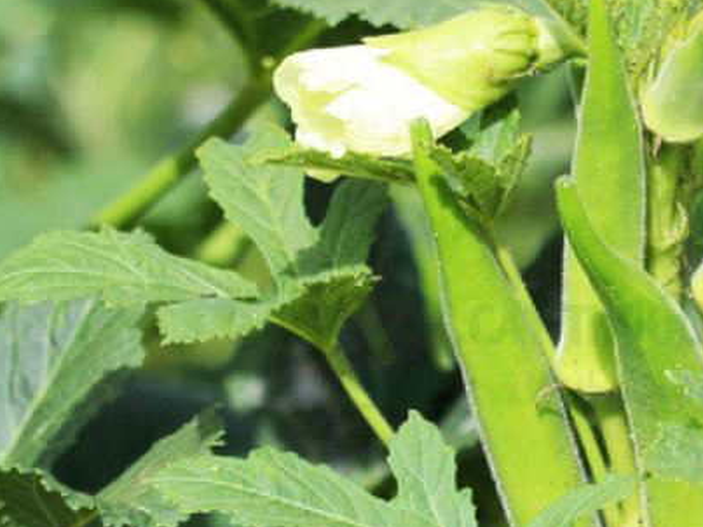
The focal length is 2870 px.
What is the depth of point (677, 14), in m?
0.770
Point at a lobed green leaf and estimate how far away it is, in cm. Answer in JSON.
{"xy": [103, 273], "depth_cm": 80.0}
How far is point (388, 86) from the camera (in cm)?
76.9
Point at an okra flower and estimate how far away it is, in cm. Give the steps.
Pixel: (409, 81)
Endpoints: (293, 116), (552, 39)
Size in pixels = sqrt((552 - 293)^2 + (116 - 39)^2) = 270 px
True size ≈ 7.3 cm
Depth = focal length * true size / size in pixels = 2870 * 7.3 / 270 = 77.6 cm
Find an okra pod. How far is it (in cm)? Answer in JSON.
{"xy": [501, 370], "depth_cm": 80.0}
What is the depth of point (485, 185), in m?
0.772
